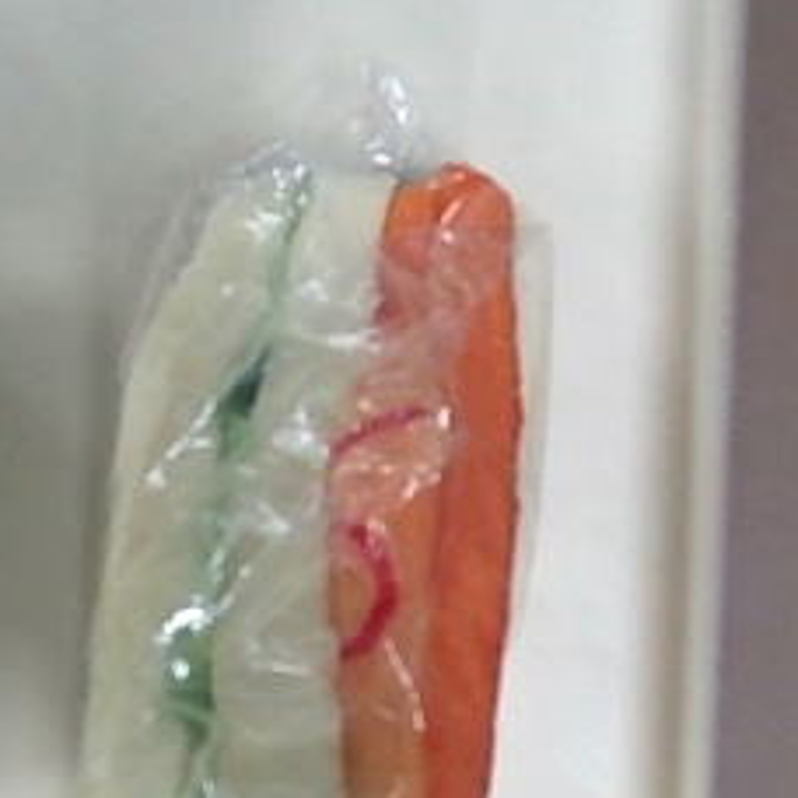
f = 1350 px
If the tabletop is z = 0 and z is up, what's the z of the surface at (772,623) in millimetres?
Its height is 0 millimeters.
